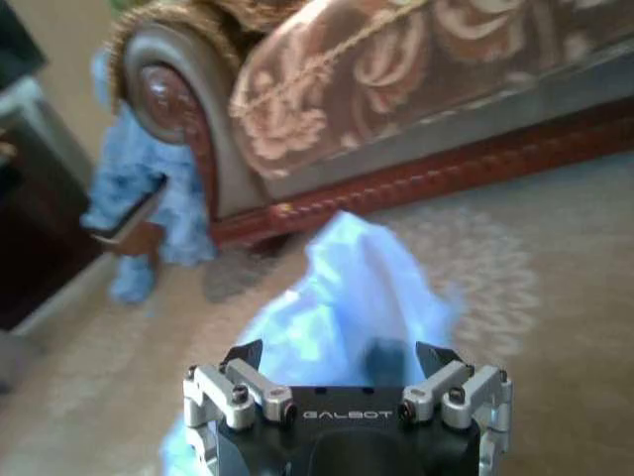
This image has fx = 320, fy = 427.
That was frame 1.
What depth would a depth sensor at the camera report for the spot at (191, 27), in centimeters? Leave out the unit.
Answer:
75.7
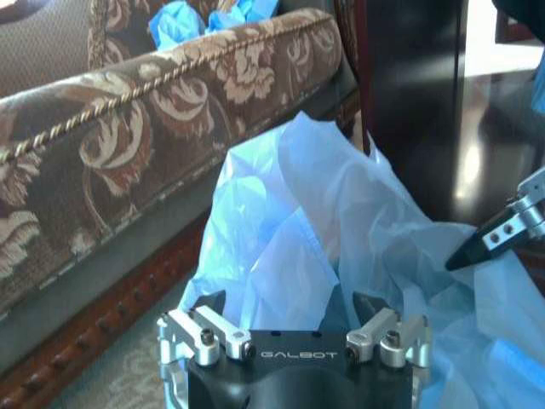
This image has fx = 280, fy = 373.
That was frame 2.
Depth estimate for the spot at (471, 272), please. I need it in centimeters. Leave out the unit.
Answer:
24.7
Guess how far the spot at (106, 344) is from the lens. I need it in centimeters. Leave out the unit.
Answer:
58.4
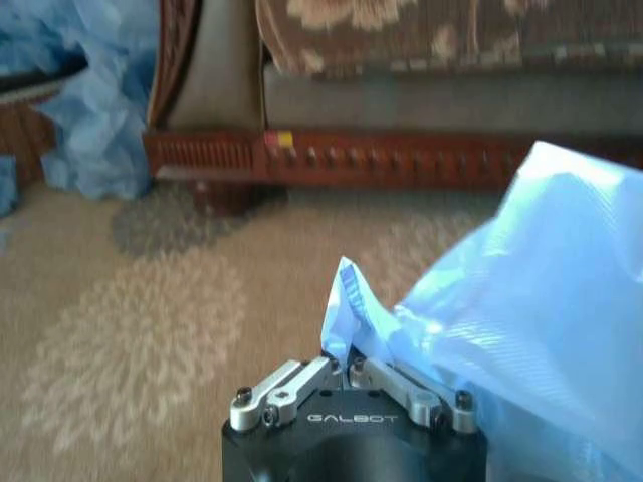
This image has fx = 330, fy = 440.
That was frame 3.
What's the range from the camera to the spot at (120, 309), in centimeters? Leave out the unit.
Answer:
56.1
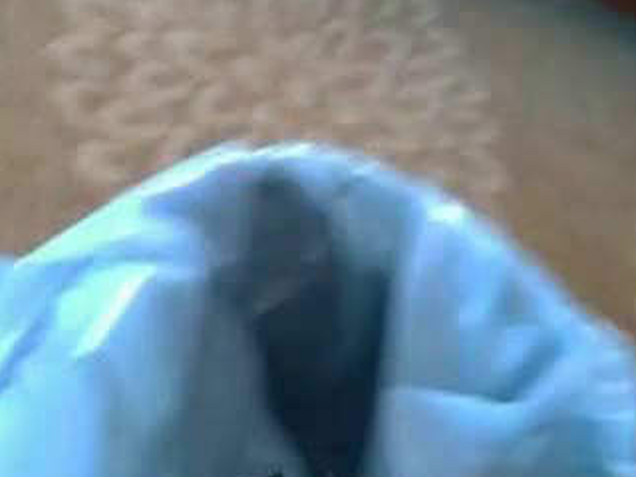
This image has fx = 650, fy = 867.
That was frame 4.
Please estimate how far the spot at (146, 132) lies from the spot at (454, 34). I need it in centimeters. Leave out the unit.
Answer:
37.2
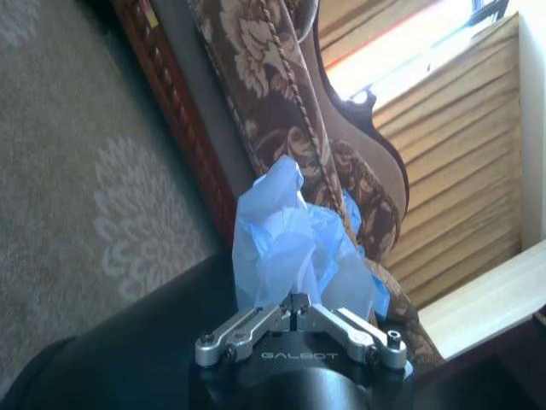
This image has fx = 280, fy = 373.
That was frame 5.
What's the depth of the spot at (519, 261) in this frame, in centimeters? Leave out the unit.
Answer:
255.1
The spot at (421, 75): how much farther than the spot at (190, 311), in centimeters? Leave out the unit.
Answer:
193.6
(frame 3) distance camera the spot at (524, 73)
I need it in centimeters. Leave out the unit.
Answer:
53.2
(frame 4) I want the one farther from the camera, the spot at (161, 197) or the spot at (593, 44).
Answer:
spot at (593, 44)
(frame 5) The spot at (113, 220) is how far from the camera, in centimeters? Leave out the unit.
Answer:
53.4
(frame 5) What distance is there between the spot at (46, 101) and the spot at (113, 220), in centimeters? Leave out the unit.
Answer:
18.4
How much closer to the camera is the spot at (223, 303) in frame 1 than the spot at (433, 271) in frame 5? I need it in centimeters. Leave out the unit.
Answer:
178.7
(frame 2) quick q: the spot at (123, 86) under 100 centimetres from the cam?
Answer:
yes
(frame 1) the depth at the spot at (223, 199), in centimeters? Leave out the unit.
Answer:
98.2
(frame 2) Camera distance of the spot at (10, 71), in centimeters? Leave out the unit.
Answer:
100.8
